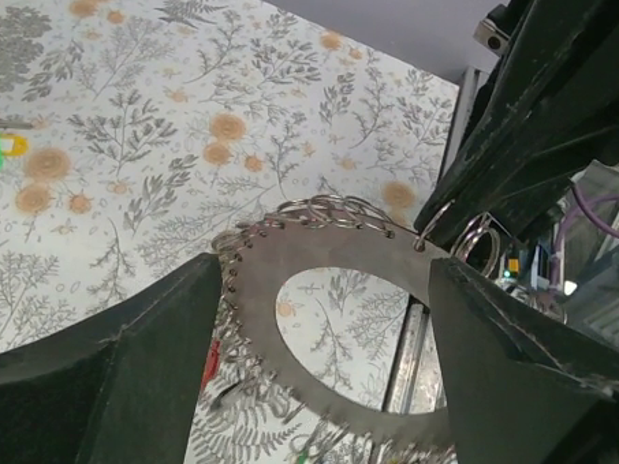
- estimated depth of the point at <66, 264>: 45.9 cm
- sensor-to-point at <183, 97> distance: 59.2 cm
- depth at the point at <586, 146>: 18.9 cm
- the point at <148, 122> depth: 56.1 cm
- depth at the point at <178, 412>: 11.4 cm
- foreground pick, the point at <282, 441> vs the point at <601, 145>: The point at <601, 145>
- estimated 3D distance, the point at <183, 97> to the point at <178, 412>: 52.5 cm
